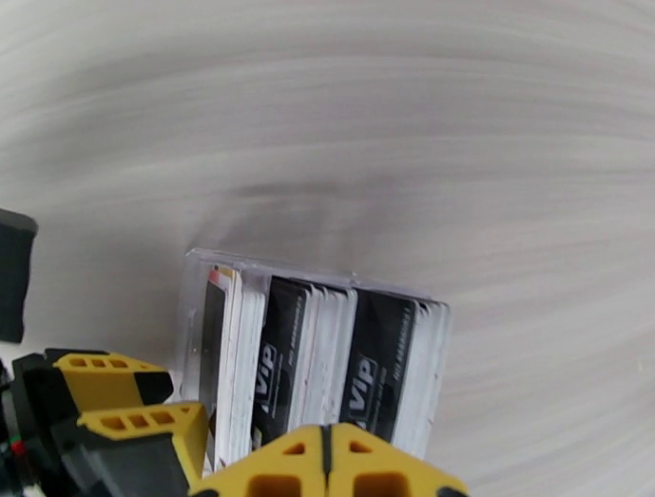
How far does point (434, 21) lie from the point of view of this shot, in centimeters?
It's 22.6 centimeters away.
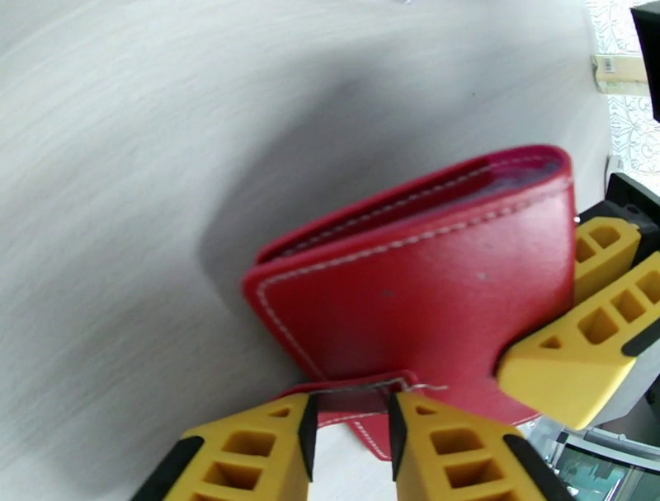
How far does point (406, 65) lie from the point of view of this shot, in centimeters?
It's 9.8 centimeters away.
